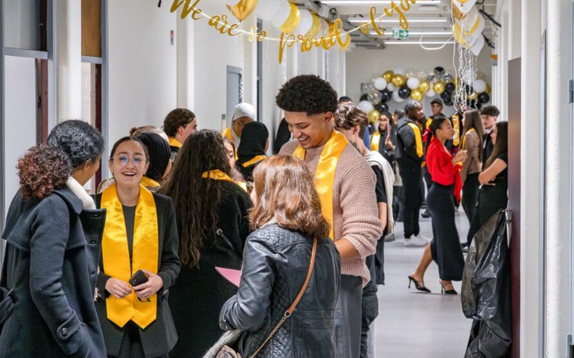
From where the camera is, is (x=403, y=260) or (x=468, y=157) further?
(x=403, y=260)

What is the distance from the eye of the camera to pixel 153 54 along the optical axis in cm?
776

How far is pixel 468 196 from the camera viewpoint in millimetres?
9085

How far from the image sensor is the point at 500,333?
5.70 metres

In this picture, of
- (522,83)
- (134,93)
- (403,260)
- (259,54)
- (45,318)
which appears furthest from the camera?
(259,54)

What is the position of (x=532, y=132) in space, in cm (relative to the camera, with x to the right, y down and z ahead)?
(125, -24, 462)

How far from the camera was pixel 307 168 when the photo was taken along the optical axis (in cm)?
281

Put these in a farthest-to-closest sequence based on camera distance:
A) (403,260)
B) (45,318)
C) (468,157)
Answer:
(403,260)
(468,157)
(45,318)

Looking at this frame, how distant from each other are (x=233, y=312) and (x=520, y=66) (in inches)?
119

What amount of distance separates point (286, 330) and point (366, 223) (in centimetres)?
61

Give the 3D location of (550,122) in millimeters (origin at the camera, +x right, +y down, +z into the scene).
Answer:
(885, -190, 3045)

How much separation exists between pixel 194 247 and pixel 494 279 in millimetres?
2403

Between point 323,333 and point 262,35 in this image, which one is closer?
point 323,333

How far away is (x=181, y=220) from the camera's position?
3.81m

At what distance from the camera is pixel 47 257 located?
270cm

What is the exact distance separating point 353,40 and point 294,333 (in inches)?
772

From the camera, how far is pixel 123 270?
3.56 meters

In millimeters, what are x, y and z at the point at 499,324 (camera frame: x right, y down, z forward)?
(1324, 913, 5649)

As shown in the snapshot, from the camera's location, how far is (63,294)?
2.73 meters

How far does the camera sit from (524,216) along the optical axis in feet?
15.2

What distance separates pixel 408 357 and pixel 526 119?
2150 millimetres

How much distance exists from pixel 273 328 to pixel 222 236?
117 cm
